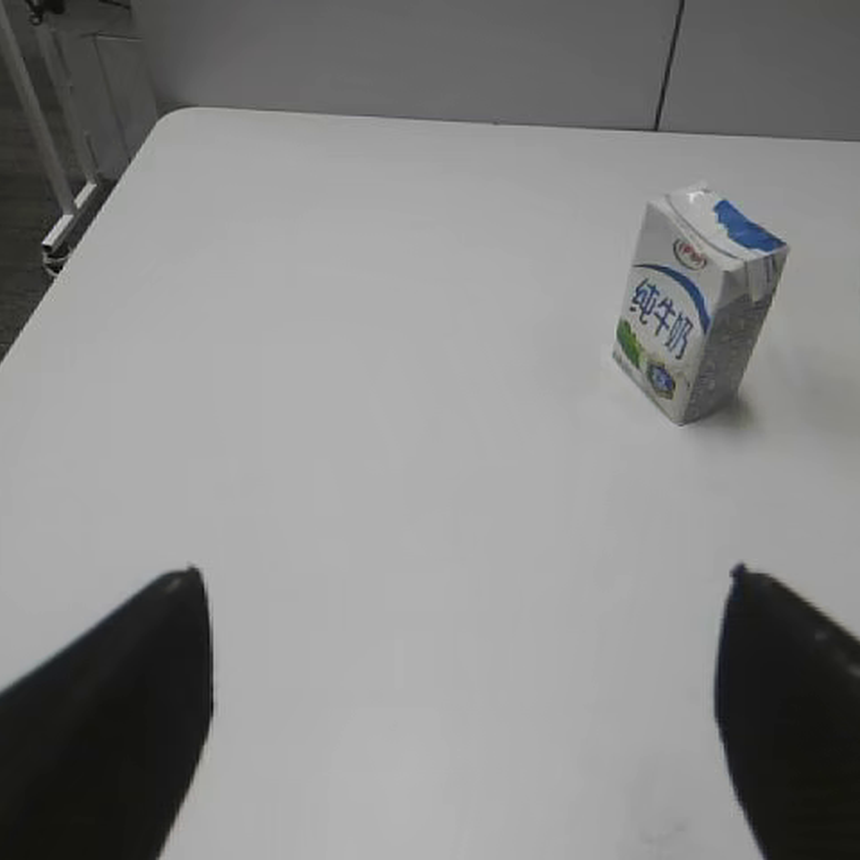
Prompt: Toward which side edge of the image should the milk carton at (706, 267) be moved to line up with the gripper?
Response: left

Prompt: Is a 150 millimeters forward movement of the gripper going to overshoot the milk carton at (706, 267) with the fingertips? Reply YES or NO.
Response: NO.

